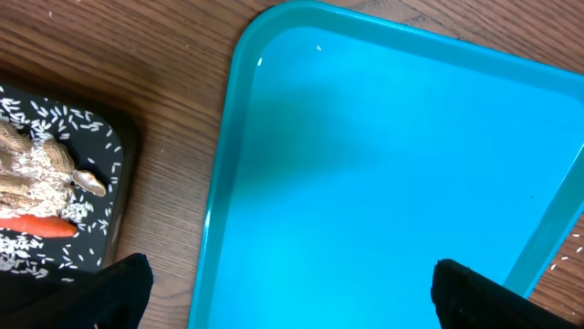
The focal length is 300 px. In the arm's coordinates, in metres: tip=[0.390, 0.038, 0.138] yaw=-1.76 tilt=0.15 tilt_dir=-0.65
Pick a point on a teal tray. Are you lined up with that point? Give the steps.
Teal tray: pixel (400, 163)
Spot straight below the gripper: (279, 150)
Gap right in the picture ≈ 0.097 m
Gap up in the picture ≈ -0.011 m
Picture right, in the arm's axes = (cos(yaw), sin(yaw)) = (cos(-1.76), sin(-1.76)) = (-0.188, -0.982)
Picture up, in the arm's axes = (-sin(yaw), cos(yaw)) = (0.982, -0.188)
Move = gap right · picture right + gap up · picture up = 0.097 · (-0.188, -0.982) + (-0.011) · (0.982, -0.188) = (-0.029, -0.093) m
New position = tip + move = (0.390, 0.038) + (-0.029, -0.093) = (0.361, -0.055) m
Distance to move = √((-0.029)² + (-0.093)²) = 0.097 m
Lined up (within 0.02 m)? 0.097 ≥ 0.02, so no
